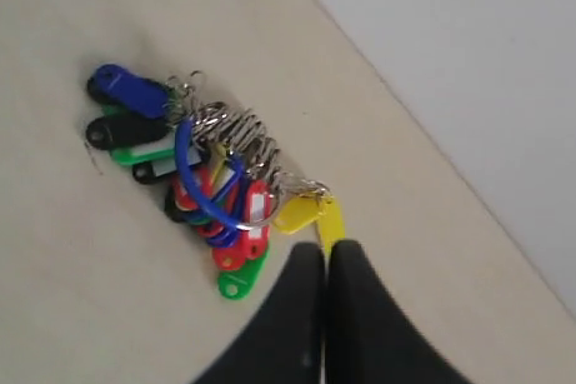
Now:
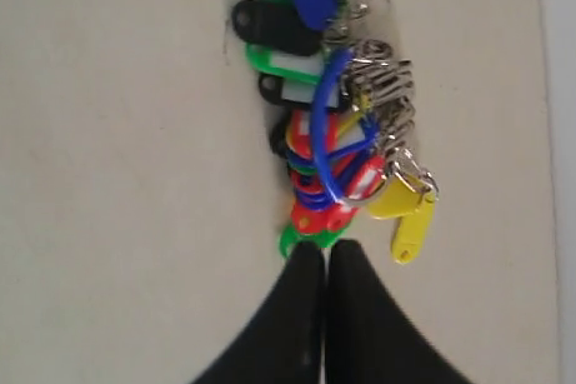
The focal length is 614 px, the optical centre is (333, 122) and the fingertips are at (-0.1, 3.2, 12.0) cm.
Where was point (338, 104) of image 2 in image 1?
[200, 159]
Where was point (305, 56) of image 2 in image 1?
[158, 139]
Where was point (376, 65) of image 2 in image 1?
[222, 121]
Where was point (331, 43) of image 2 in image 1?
[177, 122]
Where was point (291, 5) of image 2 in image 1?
[130, 109]
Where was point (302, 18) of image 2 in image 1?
[143, 114]
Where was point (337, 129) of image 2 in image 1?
[210, 177]
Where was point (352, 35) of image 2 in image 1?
[189, 109]
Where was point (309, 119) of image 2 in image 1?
[181, 180]
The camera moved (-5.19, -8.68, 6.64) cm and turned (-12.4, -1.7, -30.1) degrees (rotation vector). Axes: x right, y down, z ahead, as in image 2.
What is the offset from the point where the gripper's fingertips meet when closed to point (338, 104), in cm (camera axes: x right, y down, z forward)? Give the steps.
In image 1: (200, 159)
Lens distortion: small
Corrected for the turn = (200, 159) rotated by (12.4, 1.7, 30.1) degrees = (249, -37)
Disparity in y = -37 - 104 = -141 px
Pixels from centre = -37 - 122 = -159 px
Depth = (focal length × move down - pixels from centre × move ahead) / disparity = (614 × (-8.68) - (-159) × 6.64) / (-141) = (-5329.52 - (-1055.76)) / (-141) = -4273.76 / (-141) = 30.3 cm
Right of the camera = (x - centre x) × depth / focal length = (338 - 333) × 30.3 / 614 = 0.2 cm
Down from the camera = (y - centre y) × depth / focal length = (104 - 122) × 30.3 / 614 = -0.9 cm
Offset = (right, down, depth) - fingertips = (0.2, -0.9, 30.3) - (-0.1, 3.2, 12.0) = (0.3, -4.1, 18.3) cm
Between the fingers? no
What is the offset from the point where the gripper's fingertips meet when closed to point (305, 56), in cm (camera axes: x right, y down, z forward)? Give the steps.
In image 1: (158, 139)
Lens distortion: small
Corrected for the turn = (158, 139) rotated by (12.4, 1.7, 30.1) degrees = (222, -77)
Disparity in y = -77 - 56 = -133 px
Pixels from centre = -77 - 122 = -199 px
Depth = (focal length × move down - pixels from centre × move ahead) / disparity = (614 × (-8.68) - (-199) × 6.64) / (-133) = (-5329.52 - (-1321.36)) / (-133) = -4008.16 / (-133) = 30.1 cm
Right of the camera = (x - centre x) × depth / focal length = (305 - 333) × 30.1 / 614 = -1.4 cm
Down from the camera = (y - centre y) × depth / focal length = (56 - 122) × 30.1 / 614 = -3.2 cm
Offset = (right, down, depth) - fingertips = (-1.4, -3.2, 30.1) - (-0.1, 3.2, 12.0) = (-1.3, -6.4, 18.1) cm
Between the fingers? no
